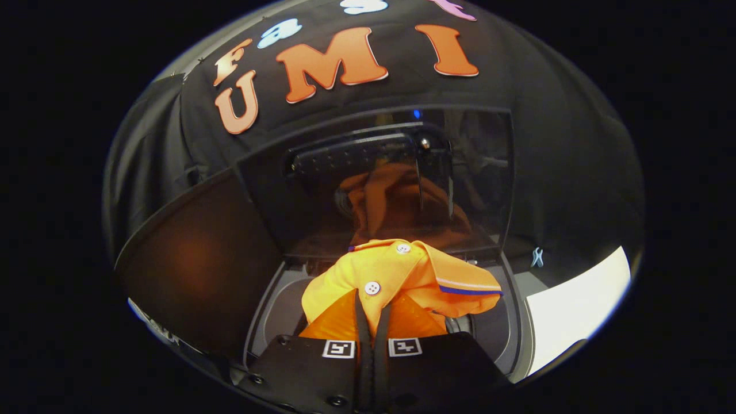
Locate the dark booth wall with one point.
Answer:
(569,167)

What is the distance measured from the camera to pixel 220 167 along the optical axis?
0.715 metres

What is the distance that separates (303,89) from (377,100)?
0.911ft

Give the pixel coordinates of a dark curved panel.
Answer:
(195, 270)

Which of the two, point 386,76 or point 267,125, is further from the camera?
point 267,125

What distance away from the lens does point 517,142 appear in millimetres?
496

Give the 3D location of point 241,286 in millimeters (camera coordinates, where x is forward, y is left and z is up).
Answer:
(217, 213, -142)

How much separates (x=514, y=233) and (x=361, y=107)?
0.945 metres

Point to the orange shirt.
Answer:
[397,276]

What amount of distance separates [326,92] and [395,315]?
687 mm

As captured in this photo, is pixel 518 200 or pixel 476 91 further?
pixel 518 200

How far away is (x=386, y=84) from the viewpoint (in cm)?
46.6

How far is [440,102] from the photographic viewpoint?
477 millimetres

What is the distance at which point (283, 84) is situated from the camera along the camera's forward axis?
0.469m

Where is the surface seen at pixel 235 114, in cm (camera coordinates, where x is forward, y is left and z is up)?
(54.1, 62.6, 49.5)

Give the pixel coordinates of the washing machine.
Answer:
(276,310)

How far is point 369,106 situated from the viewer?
0.515 metres

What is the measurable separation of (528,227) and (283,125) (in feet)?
4.099

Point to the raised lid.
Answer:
[322,201]

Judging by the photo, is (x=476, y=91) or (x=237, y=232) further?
(x=476, y=91)

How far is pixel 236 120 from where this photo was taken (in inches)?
22.01

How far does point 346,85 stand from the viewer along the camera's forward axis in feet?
1.561

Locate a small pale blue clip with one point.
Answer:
[536, 257]
